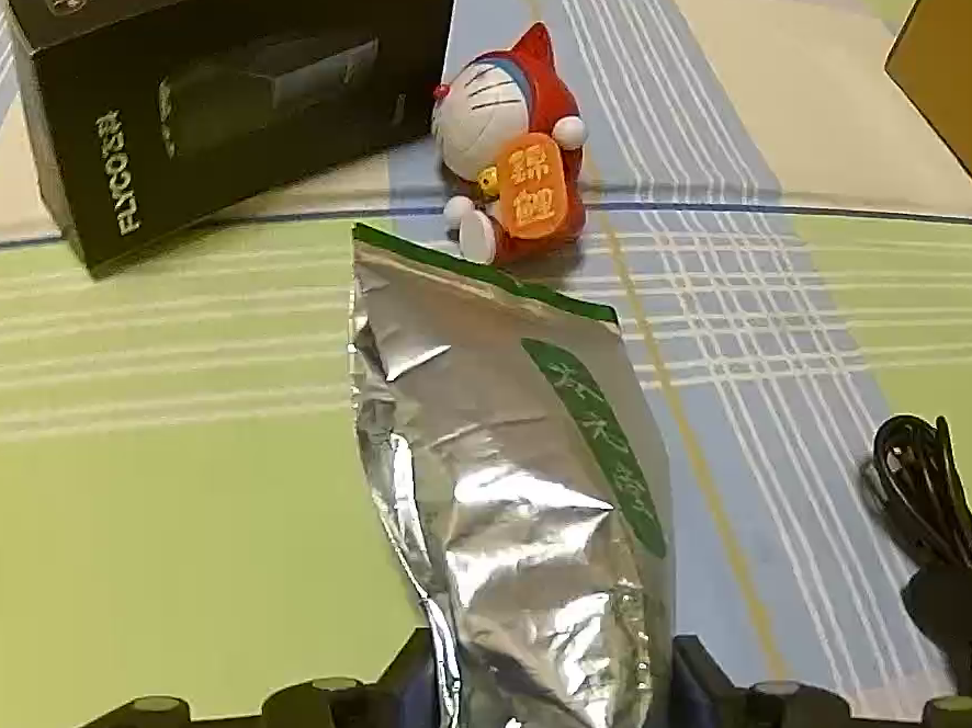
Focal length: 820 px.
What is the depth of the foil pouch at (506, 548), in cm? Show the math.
Real size ≈ 4.9 cm
Edges: (398, 556), (668, 538)
Size in pixels = √((668 − 398)² + (556 − 538)²) = 271 px
Distance from the camera = focal length × real size / size in pixels = 820 × 4.9 / 271 = 14.8 cm
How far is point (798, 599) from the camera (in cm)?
20.7
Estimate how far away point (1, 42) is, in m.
0.256
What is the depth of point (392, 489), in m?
0.151
